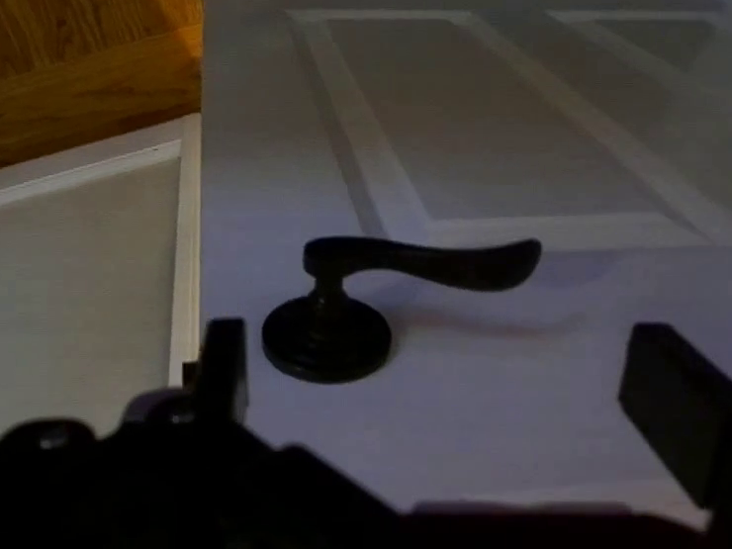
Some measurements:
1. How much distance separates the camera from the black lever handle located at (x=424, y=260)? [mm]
340mm.
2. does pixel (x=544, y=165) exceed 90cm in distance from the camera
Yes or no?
no
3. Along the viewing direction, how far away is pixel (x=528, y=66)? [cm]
84.5cm or so.
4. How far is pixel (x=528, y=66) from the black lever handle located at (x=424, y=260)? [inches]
Approximately 22.6in.
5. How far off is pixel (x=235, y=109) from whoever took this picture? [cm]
Pixel (x=235, y=109) sits about 66.4cm away.
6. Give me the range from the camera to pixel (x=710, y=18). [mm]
Roughly 1129mm from the viewpoint.
